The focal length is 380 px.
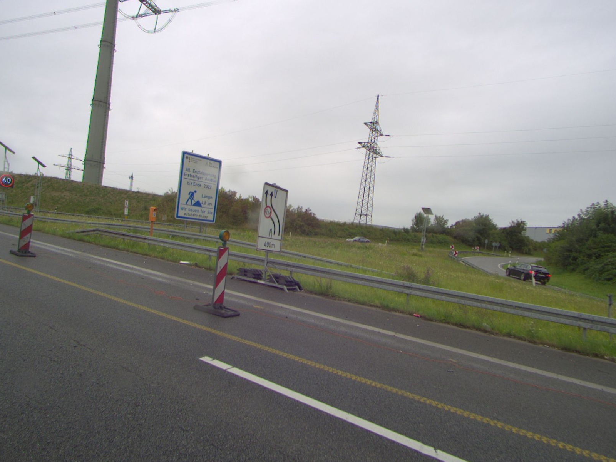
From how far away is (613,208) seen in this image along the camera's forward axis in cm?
4564

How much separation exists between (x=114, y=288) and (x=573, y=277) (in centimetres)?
4137

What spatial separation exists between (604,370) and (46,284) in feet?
33.9

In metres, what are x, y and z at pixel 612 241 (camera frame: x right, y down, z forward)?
(28.80, 1.02, 36.85)

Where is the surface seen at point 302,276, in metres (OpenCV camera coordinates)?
(-0.22, 1.55, 13.25)

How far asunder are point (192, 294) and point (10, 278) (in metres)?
3.50

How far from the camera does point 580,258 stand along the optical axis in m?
38.3

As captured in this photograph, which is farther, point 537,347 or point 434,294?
point 434,294

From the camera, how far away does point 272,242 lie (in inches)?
471

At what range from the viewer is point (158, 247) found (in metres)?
17.3

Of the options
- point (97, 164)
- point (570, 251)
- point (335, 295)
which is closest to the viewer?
point (335, 295)

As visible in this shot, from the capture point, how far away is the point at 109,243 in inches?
695

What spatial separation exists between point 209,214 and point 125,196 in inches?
1793

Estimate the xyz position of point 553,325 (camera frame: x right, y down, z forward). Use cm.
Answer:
(610, 227, 958)

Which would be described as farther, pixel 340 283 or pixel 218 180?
pixel 218 180

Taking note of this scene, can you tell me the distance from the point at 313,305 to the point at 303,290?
242cm

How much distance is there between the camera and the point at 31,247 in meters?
12.9

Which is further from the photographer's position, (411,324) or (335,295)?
(335,295)

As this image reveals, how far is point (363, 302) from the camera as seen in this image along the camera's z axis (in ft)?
34.7

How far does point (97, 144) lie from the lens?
7742 centimetres

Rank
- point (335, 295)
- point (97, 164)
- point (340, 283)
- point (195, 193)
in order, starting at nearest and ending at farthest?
point (335, 295), point (340, 283), point (195, 193), point (97, 164)

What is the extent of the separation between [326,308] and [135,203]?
6144cm

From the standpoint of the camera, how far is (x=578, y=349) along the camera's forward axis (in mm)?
8102
